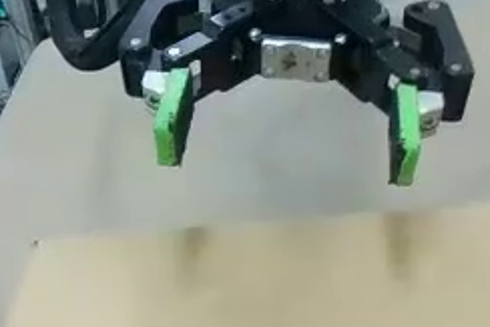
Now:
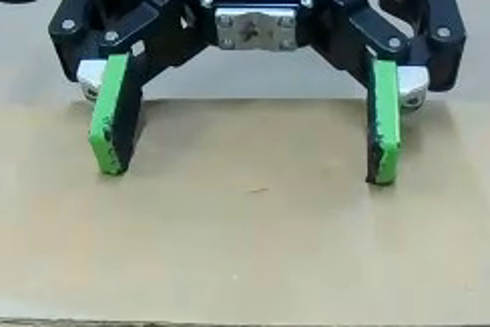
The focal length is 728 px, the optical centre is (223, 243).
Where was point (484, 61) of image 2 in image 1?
out of view
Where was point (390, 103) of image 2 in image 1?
moved
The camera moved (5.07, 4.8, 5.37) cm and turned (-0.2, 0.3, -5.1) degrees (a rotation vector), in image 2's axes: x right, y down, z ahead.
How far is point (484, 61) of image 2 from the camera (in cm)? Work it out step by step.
Match in image 1: out of view, so can't triangulate
Depth ≈ 52.6 cm
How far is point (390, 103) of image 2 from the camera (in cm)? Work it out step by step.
Match in image 1: it moved, so can't triangulate
Depth ≈ 21.7 cm
